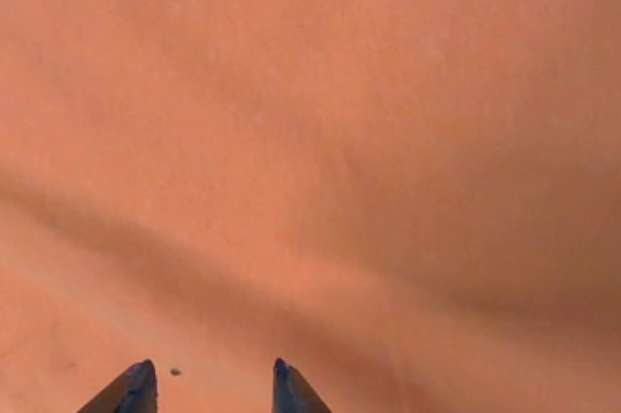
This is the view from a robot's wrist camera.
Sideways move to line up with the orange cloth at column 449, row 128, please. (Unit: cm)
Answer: Right 5.1 centimetres
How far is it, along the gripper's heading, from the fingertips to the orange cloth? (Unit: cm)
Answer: 4.9 centimetres
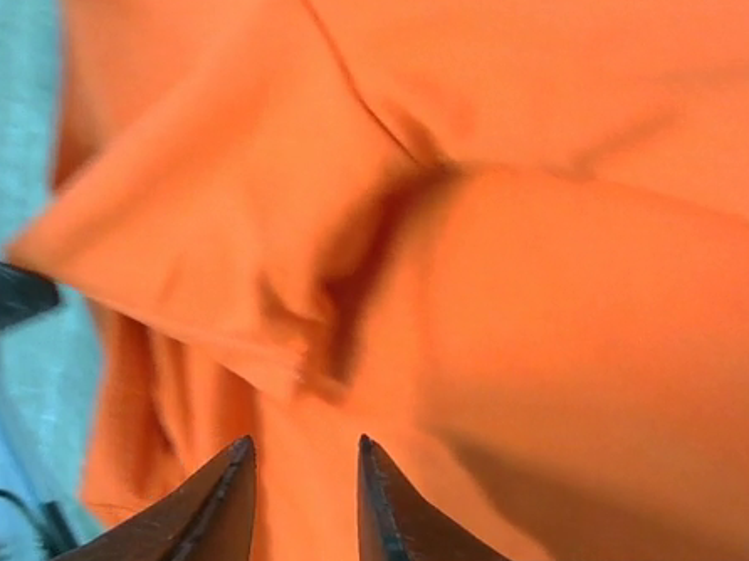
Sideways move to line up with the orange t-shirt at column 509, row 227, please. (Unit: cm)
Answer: Right 4.1 centimetres
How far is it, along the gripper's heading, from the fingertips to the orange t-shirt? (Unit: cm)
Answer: 2.3 centimetres
